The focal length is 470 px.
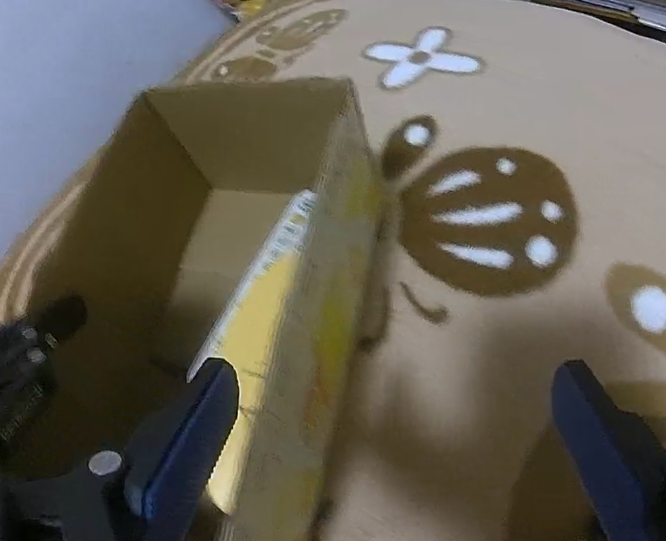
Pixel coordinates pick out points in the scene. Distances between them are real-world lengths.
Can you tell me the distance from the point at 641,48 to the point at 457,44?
0.557ft

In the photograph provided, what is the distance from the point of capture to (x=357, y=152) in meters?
0.241

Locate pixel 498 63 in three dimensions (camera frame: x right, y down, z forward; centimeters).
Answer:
(13.4, -17.1, 34.8)

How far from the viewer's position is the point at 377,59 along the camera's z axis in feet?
1.293

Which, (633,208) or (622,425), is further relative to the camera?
(633,208)

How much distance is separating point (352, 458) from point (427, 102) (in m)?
0.259

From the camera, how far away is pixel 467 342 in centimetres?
25.2

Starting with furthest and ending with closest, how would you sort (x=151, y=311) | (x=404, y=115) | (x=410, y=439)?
(x=404, y=115)
(x=151, y=311)
(x=410, y=439)

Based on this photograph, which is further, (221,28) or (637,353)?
(221,28)

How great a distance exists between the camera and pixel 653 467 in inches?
2.56

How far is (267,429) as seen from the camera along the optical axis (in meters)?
0.163

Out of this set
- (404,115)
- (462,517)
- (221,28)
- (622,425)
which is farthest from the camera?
(221,28)

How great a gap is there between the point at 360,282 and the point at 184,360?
126 millimetres

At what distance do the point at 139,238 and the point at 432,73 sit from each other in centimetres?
26.0

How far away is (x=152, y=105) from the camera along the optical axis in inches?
10.77

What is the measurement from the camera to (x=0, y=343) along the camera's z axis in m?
0.192

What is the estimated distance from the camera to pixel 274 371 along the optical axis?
166 millimetres

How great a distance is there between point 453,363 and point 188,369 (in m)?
0.163

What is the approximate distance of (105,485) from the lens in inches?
2.79

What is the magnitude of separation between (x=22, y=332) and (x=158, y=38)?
1174 millimetres

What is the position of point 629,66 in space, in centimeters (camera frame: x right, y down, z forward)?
(24.2, -16.8, 31.0)

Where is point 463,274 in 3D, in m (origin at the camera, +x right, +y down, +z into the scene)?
(0.076, 0.003, 0.270)

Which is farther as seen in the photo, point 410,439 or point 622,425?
point 410,439
